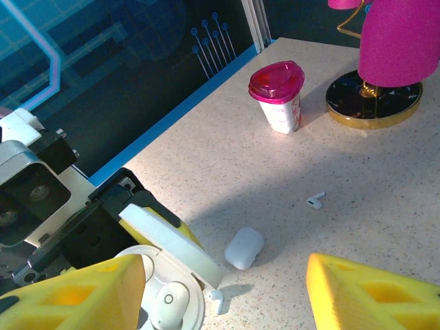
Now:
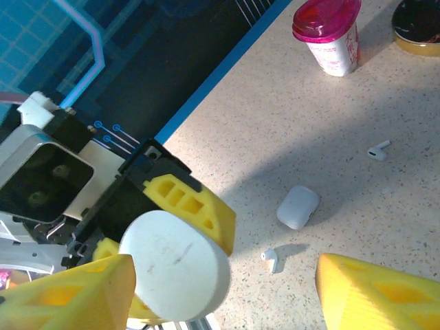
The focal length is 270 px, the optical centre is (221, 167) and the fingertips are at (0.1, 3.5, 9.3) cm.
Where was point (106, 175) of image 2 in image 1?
[77, 201]
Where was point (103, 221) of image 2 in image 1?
[66, 249]
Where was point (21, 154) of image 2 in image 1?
[6, 170]
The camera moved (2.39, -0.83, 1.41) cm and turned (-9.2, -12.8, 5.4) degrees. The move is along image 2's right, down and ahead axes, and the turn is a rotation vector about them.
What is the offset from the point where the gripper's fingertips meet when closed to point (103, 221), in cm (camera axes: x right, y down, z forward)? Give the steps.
In image 1: (66, 249)
Lens distortion: small
With the camera's turn undone = (66, 249) rotated by (9.2, 12.8, -5.4) degrees = (147, 208)
Parallax in x = 147 − 103 = 44 px
Pixels from centre = 147 − 221 = -74 px
Depth = (focal length × move right − pixels from centre × move ahead) ÷ parallax = (270 × 2.39 − (-74) × 1.41) ÷ 44 = (645.3 − (-104.34)) ÷ 44 = 749.64 ÷ 44 = 17.0 cm
Right of the camera = (x − centre x) × depth ÷ focal length = (103 − 221) × 17.0 ÷ 270 = -7.4 cm
Down from the camera = (y − centre y) × depth ÷ focal length = (221 − 167) × 17.0 ÷ 270 = 3.4 cm
From the fingertips = (right, down, depth) − fingertips = (-7.4, 3.4, 17.0) − (0.1, 3.5, 9.3) = (-7.5, -0.1, 7.7) cm
Between the fingers? no
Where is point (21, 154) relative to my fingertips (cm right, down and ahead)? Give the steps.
In image 1: (6, 170)
Lens distortion: small
With the camera's turn undone = (6, 170) rotated by (9.2, 12.8, -5.4) degrees = (89, 144)
Parallax in x = 89 − 21 = 68 px
Pixels from centre = 89 − 221 = -132 px
Depth = (focal length × move right − pixels from centre × move ahead) ÷ parallax = (270 × 2.39 − (-132) × 1.41) ÷ 68 = (645.3 − (-186.12)) ÷ 68 = 831.42 ÷ 68 = 12.2 cm
Right of the camera = (x − centre x) × depth ÷ focal length = (21 − 221) × 12.2 ÷ 270 = -9.0 cm
Down from the camera = (y − centre y) × depth ÷ focal length = (154 − 167) × 12.2 ÷ 270 = -0.6 cm
From the fingertips = (right, down, depth) − fingertips = (-9.0, -0.6, 12.2) − (0.1, 3.5, 9.3) = (-9.1, -4.1, 2.9) cm
Between the fingers? no
